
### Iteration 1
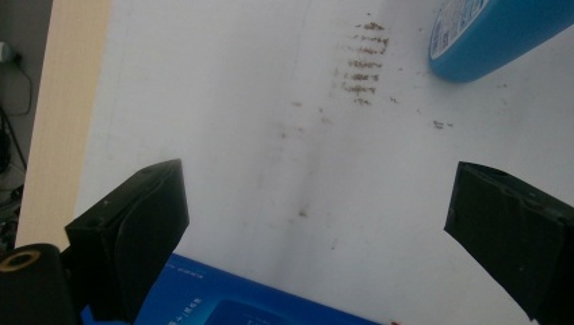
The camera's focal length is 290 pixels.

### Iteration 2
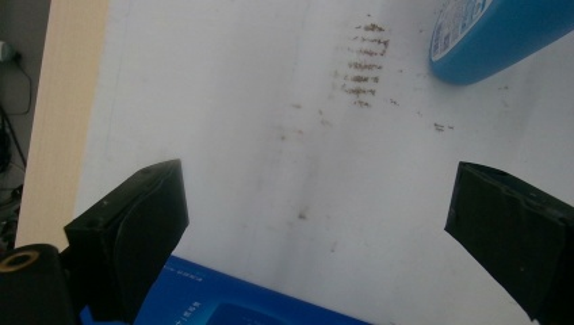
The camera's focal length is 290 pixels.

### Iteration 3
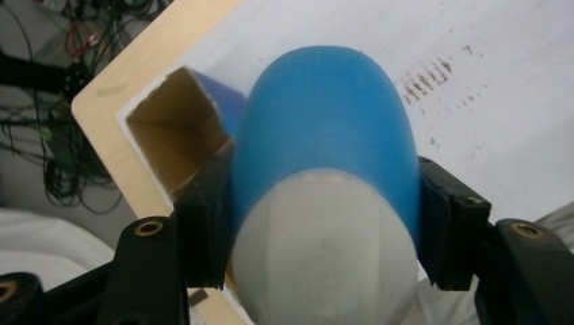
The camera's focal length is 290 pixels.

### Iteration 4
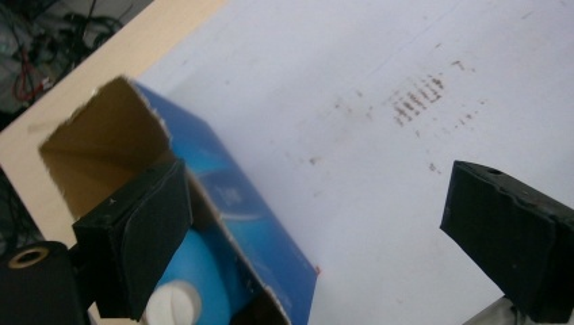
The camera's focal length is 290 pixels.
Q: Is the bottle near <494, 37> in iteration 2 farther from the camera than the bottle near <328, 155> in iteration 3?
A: Yes.
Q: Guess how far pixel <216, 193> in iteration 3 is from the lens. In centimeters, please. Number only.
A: 7.8
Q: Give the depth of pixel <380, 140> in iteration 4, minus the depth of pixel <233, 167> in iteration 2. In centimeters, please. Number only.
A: 7.5
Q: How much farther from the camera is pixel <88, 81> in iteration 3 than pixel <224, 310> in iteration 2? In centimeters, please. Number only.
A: 104.6
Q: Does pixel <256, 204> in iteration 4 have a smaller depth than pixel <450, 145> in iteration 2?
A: No.
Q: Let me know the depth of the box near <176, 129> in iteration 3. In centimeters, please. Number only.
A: 42.1
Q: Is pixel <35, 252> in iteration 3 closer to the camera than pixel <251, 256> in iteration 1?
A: No.
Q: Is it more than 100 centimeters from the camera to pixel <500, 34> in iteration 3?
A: No.
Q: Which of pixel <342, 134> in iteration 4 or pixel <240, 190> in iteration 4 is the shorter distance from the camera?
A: pixel <240, 190> in iteration 4
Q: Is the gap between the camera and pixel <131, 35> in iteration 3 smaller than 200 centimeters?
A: Yes.
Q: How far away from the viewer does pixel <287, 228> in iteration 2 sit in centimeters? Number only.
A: 28.1
